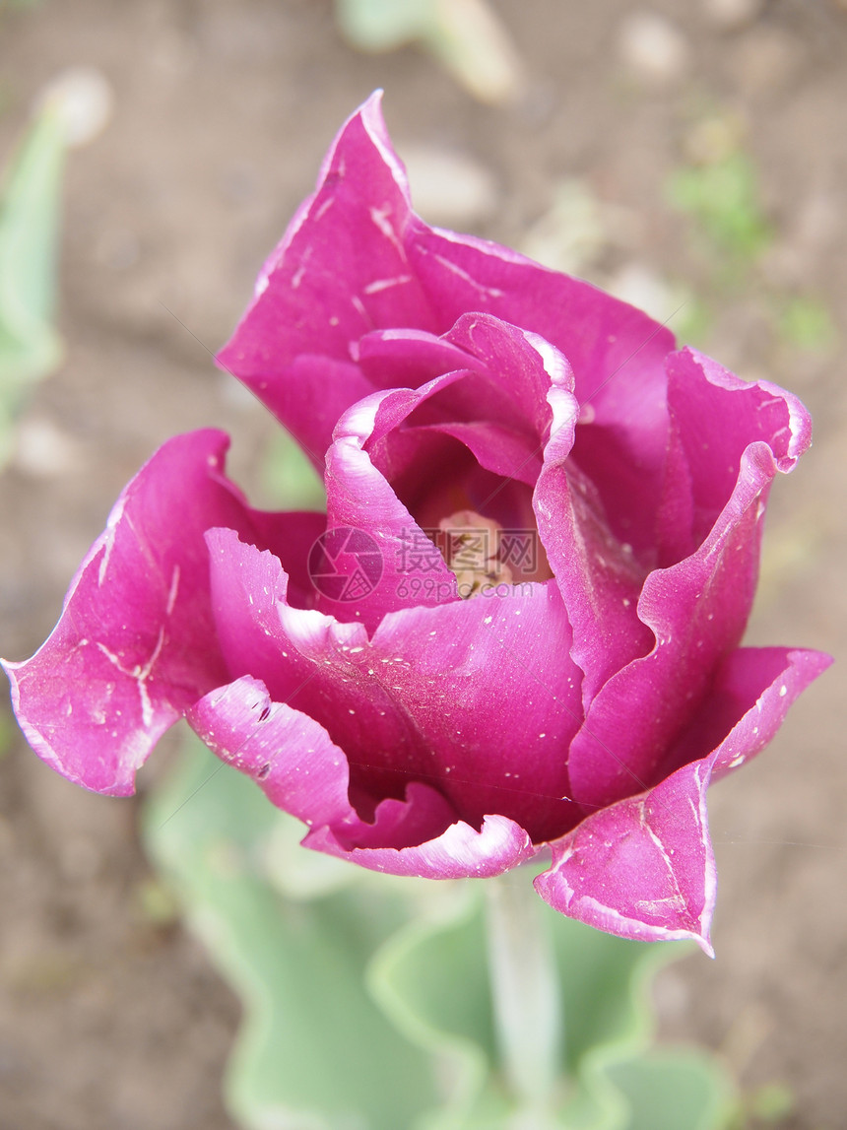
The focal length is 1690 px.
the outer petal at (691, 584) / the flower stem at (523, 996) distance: 8.2cm
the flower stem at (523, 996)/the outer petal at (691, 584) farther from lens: the flower stem
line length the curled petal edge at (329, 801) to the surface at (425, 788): 1.1cm
